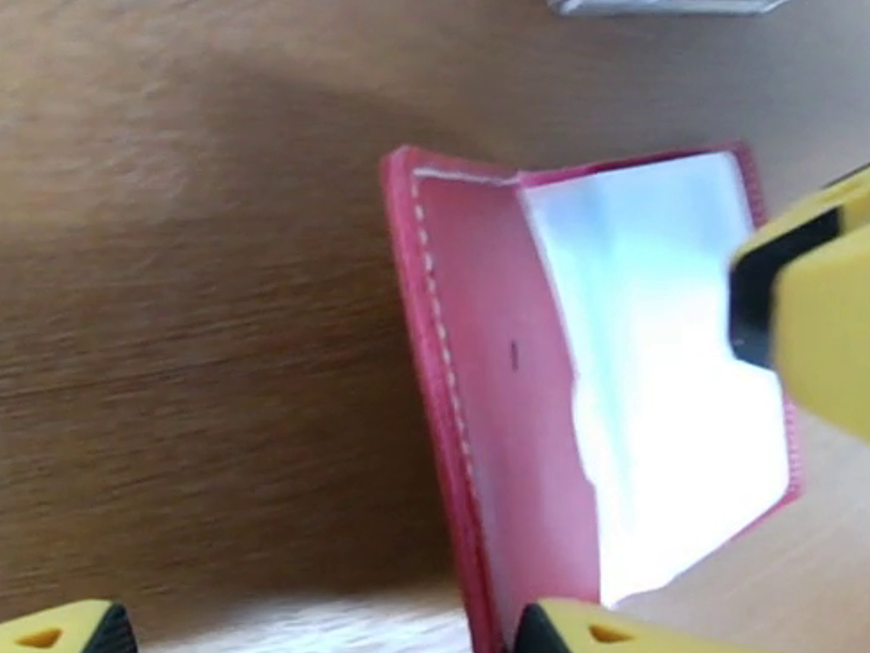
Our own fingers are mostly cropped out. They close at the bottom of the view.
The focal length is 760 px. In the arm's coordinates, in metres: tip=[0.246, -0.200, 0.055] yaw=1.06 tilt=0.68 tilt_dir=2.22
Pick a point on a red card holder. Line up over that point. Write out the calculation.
Red card holder: pixel (480, 307)
Spot straight below the gripper: (274, 547)
Error right in the image ≈ 0.021 m
Error up in the image ≈ 0.043 m
Image right, in the arm's axes = (cos(yaw), sin(yaw)) = (cos(1.06), sin(1.06)) = (0.489, 0.872)
Image up, in the arm's axes = (-sin(yaw), cos(yaw)) = (-0.872, 0.489)
Move = error right * image right + error up * image up = 0.021 * (0.489, 0.872) + 0.043 * (-0.872, 0.489) = (-0.027, 0.039) m
Goal = tip + move = (0.246, -0.200) + (-0.027, 0.039) = (0.219, -0.161) m
Distance to move = sqrt((-0.027)^2 + 0.039^2) = 0.047 m
Lined up before moving (within 0.02 m)? 0.047 >= 0.02, so no
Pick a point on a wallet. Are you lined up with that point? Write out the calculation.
Wallet: pixel (594, 400)
Spot straight below the gripper: (274, 547)
Error right in the image ≈ 0.069 m
Error up in the image ≈ 0.027 m
Image right, in the arm's axes = (cos(yaw), sin(yaw)) = (cos(1.06), sin(1.06)) = (0.489, 0.872)
Image up, in the arm's axes = (-sin(yaw), cos(yaw)) = (-0.872, 0.489)
Move = error right * image right + error up * image up = 0.069 * (0.489, 0.872) + 0.027 * (-0.872, 0.489) = (0.010, 0.073) m
Goal = tip + move = (0.246, -0.200) + (0.010, 0.073) = (0.256, -0.127) m
Distance to move = sqrt(0.010^2 + 0.073^2) = 0.074 m
Lined up (within 0.02 m)? 0.074 >= 0.02, so no
